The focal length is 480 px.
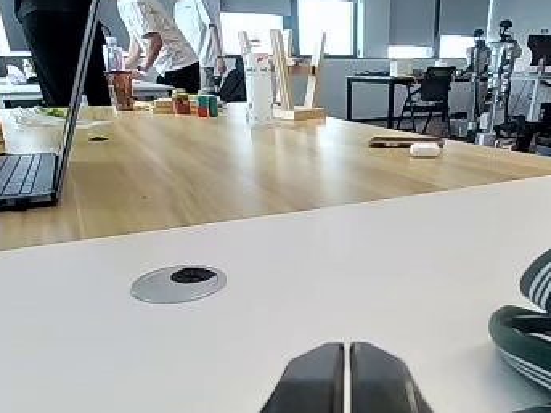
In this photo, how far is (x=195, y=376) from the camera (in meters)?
0.225

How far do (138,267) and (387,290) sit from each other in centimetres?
17.4

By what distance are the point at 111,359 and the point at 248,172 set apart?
48.1 centimetres

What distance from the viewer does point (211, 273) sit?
334 mm

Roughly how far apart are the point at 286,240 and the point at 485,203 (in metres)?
0.230

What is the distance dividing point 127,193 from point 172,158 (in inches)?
8.85

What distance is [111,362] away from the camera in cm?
24.0

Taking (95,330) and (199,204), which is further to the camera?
(199,204)

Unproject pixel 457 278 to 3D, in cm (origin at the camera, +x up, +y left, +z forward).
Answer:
(-4.7, -12.1, 31.2)

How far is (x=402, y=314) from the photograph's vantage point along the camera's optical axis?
26.9 cm

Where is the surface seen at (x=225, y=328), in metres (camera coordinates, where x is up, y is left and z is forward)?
(-0.067, 0.028, 0.263)

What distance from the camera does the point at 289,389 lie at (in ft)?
0.244

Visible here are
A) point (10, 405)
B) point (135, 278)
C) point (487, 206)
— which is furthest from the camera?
point (487, 206)

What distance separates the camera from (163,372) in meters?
0.230

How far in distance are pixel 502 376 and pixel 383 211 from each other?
0.882ft

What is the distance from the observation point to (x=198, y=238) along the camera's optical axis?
1.317ft

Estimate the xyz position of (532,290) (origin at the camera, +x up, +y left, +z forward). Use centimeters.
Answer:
(-3.6, -11.6, 20.6)

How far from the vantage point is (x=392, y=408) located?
2.62 inches

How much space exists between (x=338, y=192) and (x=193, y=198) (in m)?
0.172

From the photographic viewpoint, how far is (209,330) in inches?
10.34

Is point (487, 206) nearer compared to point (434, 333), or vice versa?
point (434, 333)

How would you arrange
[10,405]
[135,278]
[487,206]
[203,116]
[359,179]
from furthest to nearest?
[203,116]
[359,179]
[487,206]
[135,278]
[10,405]

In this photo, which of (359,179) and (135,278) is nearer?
(135,278)
